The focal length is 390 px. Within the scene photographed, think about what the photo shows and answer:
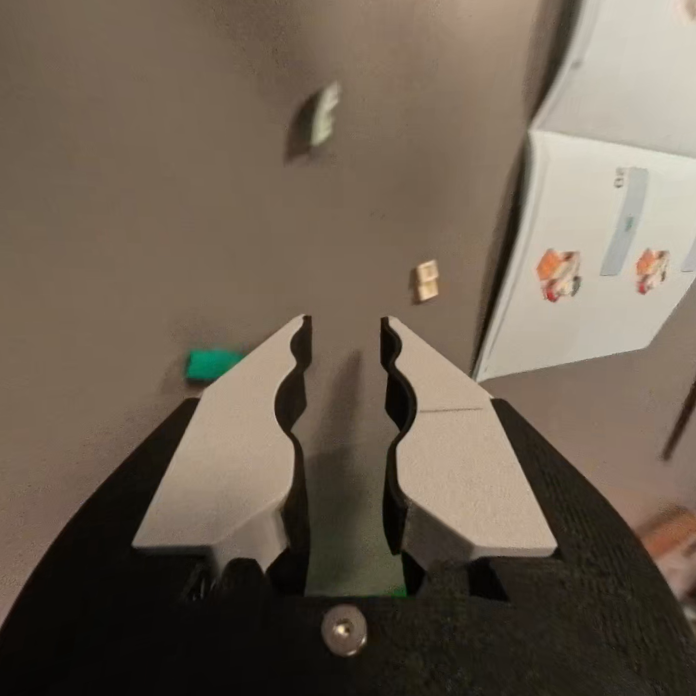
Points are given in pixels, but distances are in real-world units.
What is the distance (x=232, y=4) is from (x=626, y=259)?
0.750ft

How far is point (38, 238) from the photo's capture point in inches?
4.53

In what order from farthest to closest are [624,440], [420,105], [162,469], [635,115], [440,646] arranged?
[624,440]
[635,115]
[420,105]
[162,469]
[440,646]

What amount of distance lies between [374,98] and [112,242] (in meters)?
0.101

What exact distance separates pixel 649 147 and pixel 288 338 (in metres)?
0.223

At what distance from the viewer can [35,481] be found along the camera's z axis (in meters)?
0.140

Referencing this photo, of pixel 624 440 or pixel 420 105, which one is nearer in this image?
pixel 420 105

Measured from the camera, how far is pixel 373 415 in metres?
0.201

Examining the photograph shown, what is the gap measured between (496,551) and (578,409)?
27.1 centimetres

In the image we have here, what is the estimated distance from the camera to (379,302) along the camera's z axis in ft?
0.578

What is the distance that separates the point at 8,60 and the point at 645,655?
17.2cm

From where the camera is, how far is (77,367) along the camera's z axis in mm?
132

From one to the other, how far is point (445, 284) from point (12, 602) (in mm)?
224

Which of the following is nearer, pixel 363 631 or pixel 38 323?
pixel 363 631

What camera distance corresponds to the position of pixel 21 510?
0.142m

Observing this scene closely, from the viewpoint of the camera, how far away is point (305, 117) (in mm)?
134

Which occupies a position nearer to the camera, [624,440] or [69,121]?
[69,121]

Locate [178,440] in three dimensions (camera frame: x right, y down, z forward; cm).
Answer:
(-3.6, 2.0, 8.3)

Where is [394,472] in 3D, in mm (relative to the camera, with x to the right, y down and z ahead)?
(9, 24, 76)

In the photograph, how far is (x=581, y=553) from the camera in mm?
62

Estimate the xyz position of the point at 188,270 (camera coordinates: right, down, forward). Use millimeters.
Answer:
(-54, -26, 136)

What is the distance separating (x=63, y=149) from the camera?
0.110m

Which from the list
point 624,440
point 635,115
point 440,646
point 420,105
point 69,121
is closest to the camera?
point 440,646
